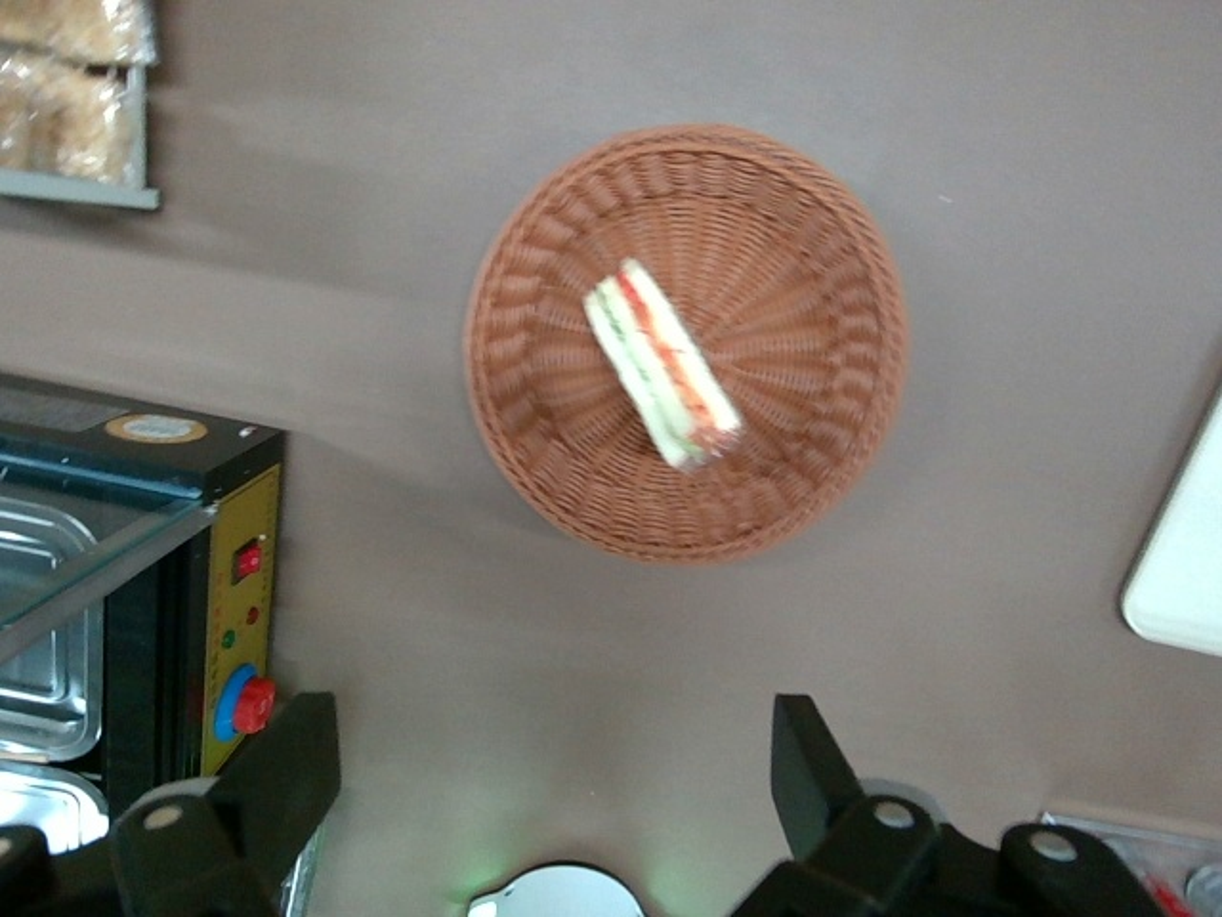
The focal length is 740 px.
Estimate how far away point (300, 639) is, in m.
0.62
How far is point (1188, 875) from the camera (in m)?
0.67
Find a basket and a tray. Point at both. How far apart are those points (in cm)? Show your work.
Basket: at (535, 402), depth ≈ 54.6 cm
Tray: at (1179, 564), depth ≈ 58.2 cm
Difference across the image ≈ 52.0 cm
Depth difference = 58.2 - 54.6 = 3.6 cm
Distance = √(difference across the image² + depth difference²) = √(52.0² + 3.6²) = 52.1 cm
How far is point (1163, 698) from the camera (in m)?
0.62
